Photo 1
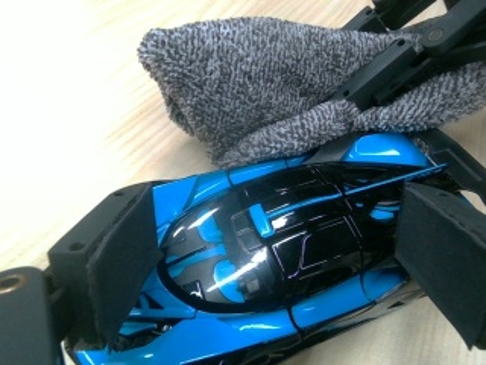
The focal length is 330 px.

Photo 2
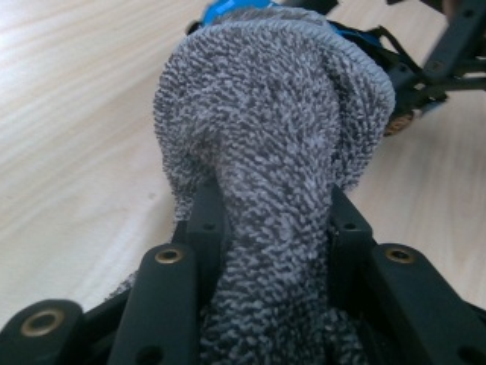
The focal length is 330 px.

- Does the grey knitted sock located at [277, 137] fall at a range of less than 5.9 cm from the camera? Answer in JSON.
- {"value": false}
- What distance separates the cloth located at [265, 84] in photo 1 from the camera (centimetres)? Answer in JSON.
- {"value_cm": 12.0}
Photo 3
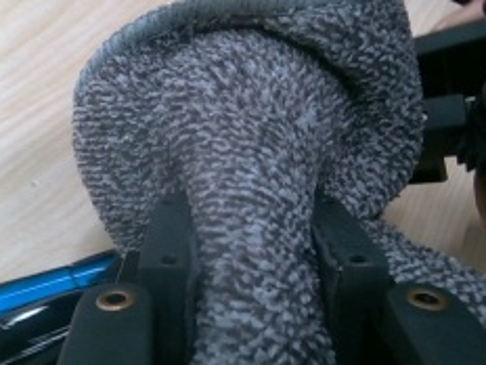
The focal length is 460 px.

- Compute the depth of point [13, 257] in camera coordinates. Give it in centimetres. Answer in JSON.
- {"value_cm": 14.4}
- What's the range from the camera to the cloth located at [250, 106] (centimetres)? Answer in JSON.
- {"value_cm": 9.1}
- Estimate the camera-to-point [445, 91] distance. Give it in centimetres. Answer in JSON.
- {"value_cm": 13.9}
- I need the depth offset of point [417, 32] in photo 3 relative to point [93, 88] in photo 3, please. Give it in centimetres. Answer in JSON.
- {"value_cm": 20.2}
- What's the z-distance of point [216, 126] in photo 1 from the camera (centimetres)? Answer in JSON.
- {"value_cm": 12.4}
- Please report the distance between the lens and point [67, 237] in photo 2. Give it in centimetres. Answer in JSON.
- {"value_cm": 14.2}
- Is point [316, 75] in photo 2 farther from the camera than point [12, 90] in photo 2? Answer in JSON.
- {"value": false}
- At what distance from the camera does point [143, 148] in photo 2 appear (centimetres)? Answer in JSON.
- {"value_cm": 17.7}
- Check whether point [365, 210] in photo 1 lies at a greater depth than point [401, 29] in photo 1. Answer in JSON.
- {"value": false}
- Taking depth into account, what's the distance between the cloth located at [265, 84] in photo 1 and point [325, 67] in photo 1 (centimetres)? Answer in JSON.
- {"value_cm": 2.7}
